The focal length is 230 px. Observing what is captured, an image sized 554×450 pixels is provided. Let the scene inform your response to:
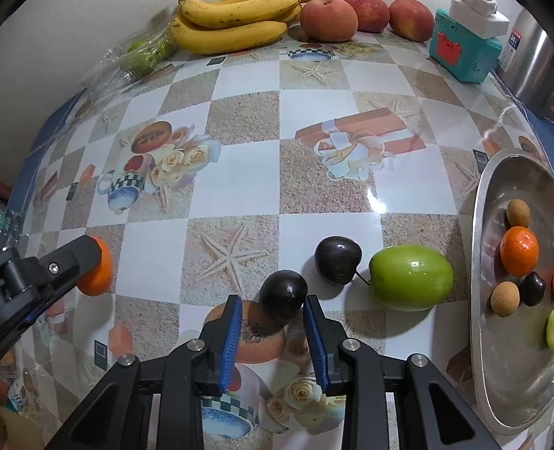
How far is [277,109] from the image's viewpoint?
18.1 centimetres

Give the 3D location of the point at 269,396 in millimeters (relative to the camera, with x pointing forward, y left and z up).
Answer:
(112, 4, -103)

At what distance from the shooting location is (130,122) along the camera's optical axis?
217 millimetres

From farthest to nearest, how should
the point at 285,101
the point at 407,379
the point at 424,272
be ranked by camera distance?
the point at 285,101, the point at 424,272, the point at 407,379

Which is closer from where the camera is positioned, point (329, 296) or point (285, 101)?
point (329, 296)

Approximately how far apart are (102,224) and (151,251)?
0.08 metres

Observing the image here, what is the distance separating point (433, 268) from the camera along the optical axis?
97 millimetres

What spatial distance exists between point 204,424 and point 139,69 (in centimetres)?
43.5

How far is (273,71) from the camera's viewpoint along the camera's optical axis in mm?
203

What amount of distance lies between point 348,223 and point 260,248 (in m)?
0.06

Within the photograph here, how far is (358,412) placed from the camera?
0.04 meters

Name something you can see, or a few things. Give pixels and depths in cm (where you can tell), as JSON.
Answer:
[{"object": "dark plum", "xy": [284, 292], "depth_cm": 11.1}, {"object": "steel tray", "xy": [482, 224]}, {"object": "green fruit", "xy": [410, 276], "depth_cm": 9.7}, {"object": "steel kettle", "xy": [535, 59]}, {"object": "white plug", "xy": [477, 19]}]

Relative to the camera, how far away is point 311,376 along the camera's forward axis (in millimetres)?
114

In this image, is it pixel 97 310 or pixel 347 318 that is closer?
pixel 347 318

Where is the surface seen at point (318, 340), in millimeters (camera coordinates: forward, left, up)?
(78, -16, -43)

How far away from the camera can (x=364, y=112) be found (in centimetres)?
17.0

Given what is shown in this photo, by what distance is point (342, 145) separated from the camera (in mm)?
161

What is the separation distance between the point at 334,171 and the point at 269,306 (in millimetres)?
100
